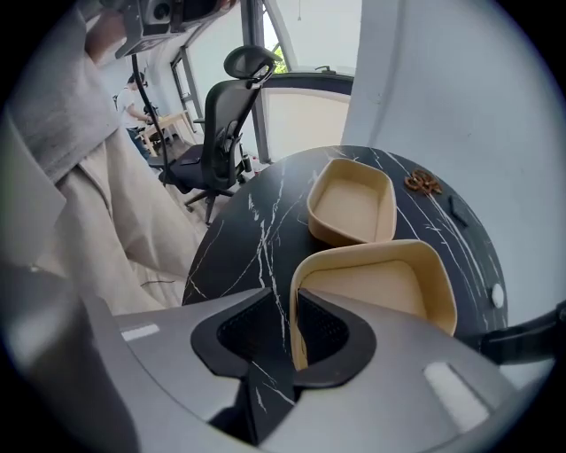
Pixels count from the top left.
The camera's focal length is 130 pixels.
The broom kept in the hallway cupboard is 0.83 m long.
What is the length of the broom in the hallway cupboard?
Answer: 0.83 m
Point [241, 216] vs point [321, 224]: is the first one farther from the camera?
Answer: Yes
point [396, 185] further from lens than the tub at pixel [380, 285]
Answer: Yes
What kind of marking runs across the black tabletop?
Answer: White marble-like veins
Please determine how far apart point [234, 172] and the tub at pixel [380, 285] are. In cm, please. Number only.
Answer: 96.8
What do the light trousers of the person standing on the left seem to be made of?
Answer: They seem to be made of a soft woven fabric.
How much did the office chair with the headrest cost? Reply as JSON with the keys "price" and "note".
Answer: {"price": null, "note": "The chair's price can't be told from the photo."}
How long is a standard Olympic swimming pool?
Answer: A standard Olympic swimming pool is 50 metres long.
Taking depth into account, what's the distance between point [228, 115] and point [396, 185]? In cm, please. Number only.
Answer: 83.7
